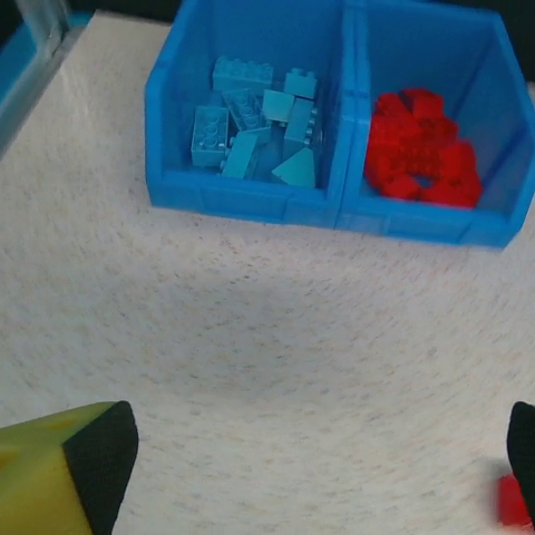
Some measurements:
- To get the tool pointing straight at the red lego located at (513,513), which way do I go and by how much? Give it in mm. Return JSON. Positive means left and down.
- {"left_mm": -120, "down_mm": 187}
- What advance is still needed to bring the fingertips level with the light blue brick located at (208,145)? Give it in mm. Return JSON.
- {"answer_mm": 339}
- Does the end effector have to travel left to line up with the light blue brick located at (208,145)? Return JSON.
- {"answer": true}
